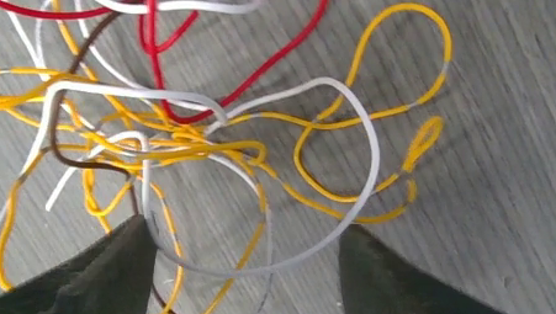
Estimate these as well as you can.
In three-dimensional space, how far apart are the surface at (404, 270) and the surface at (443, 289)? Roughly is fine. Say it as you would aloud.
One centimetre.

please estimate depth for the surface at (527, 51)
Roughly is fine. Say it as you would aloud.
Fourteen centimetres.

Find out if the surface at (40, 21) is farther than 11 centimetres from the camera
Yep.

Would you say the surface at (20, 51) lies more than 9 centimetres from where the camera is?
Yep.

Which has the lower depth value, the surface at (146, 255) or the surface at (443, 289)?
The surface at (443, 289).

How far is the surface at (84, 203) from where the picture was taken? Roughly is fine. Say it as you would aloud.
Nineteen centimetres.

